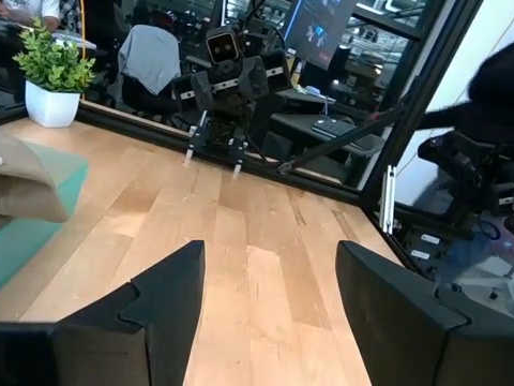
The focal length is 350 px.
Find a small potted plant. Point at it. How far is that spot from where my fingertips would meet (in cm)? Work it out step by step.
Where the fingertips would meet: at (269, 257), depth ~ 11.0 cm
Small potted plant: at (58, 73), depth ~ 60.0 cm
Forward = object depth - fingertip depth = 60.0 - 11.0 = 49.0 cm
Right of the fingertips ~ -32.1 cm
Down from the fingertips ~ -23.3 cm
Distance = sqrt(forward**2 + right**2 + down**2) = sqrt(49.0**2 + (-32.1)**2 + (-23.3)**2) = 63.0 cm
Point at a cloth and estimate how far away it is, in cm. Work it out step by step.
Location: (149, 53)
Edges: (137, 78), (168, 32)
Size in the image = sqrt((168 - 137)**2 + (78 - 32)**2) = 55 px
Physical size ~ 51.5 cm
Distance = focal length * physical size / size in the image = 350 * 51.5 / 55 = 327.7 cm
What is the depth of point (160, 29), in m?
3.183
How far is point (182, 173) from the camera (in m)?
0.658
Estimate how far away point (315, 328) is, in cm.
36.6
